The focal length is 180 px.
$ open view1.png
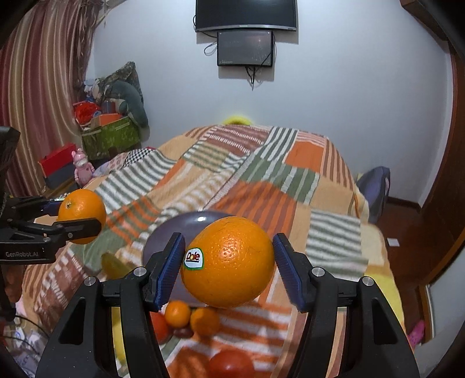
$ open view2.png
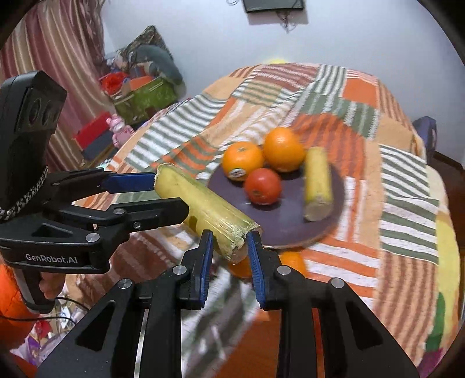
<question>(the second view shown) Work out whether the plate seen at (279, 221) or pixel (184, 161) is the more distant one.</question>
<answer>pixel (184, 161)</answer>
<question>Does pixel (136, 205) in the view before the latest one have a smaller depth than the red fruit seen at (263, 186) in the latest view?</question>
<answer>No</answer>
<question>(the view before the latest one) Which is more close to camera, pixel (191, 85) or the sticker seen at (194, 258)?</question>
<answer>sticker seen at (194, 258)</answer>
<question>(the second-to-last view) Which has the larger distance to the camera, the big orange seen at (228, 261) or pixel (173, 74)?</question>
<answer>pixel (173, 74)</answer>
